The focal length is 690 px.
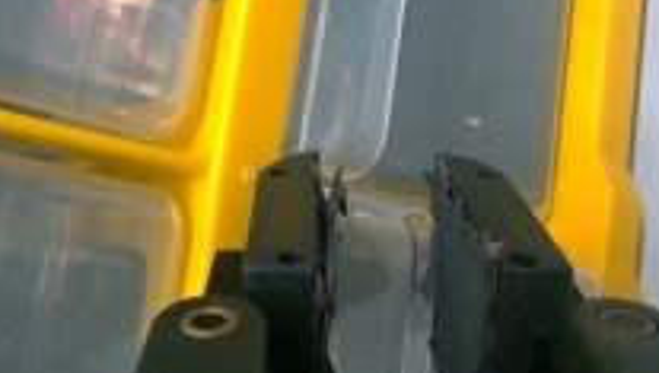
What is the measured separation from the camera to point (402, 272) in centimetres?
10.1

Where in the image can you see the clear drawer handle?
[377,266]

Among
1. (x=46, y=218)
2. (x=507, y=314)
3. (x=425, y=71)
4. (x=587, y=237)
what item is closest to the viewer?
(x=507, y=314)

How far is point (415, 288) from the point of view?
10.3 cm

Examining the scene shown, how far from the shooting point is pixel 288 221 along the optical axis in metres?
0.082

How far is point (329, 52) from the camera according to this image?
0.117m

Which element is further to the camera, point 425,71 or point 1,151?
point 425,71

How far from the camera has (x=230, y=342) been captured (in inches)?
2.66

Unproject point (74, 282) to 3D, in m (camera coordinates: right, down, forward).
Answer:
(-0.036, 0.014, 0.097)

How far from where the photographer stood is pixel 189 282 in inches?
4.10

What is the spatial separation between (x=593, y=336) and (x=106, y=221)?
67mm

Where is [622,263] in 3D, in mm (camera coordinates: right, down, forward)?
(68, 18, 162)

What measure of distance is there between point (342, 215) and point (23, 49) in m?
0.049

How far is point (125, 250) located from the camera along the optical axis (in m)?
0.101

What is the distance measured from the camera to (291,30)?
113 mm

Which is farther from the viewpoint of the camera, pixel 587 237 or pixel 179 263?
pixel 587 237

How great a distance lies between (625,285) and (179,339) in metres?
0.126

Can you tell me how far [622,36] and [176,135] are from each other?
0.118 m
